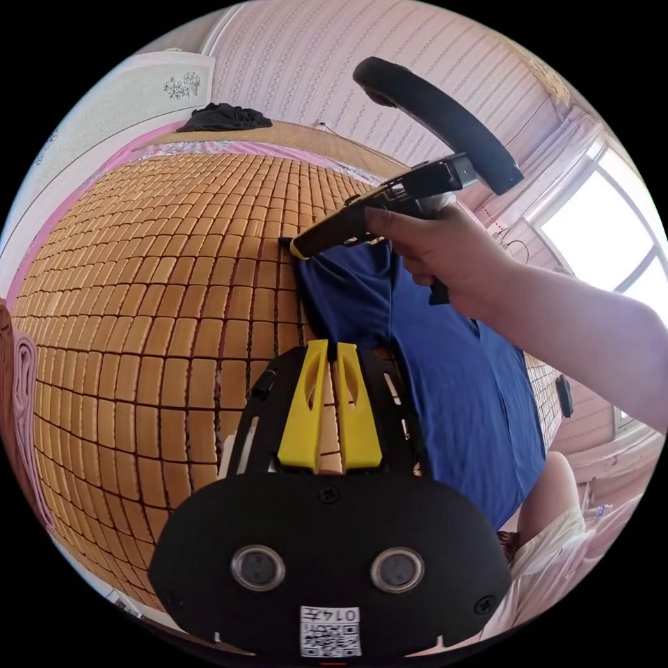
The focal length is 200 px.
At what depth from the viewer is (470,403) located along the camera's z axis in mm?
252

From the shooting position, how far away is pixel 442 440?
208mm

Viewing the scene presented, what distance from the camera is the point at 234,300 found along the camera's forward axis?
188 mm

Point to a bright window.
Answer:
(611,229)

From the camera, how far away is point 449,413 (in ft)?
0.748

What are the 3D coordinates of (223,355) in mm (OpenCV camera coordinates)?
(-102, 14, 160)

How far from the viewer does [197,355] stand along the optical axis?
15.1 centimetres

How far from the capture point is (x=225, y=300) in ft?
0.603

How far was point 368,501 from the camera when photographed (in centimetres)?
4.3

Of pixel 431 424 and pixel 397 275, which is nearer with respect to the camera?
pixel 431 424

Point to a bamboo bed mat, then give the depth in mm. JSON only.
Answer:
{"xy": [173, 279], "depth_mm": 170}

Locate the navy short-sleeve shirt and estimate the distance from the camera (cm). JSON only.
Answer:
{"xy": [451, 375], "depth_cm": 25.9}

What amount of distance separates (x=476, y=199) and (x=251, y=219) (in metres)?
2.583

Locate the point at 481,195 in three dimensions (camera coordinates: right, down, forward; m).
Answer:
(1.650, -1.642, 1.479)

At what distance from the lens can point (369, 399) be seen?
82 millimetres

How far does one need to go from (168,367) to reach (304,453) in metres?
0.157

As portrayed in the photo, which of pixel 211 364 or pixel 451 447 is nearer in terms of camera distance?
pixel 211 364

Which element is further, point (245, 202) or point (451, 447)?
point (245, 202)

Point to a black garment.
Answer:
[222, 117]

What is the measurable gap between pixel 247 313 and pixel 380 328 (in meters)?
0.153

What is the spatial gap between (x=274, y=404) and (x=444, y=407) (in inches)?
9.35
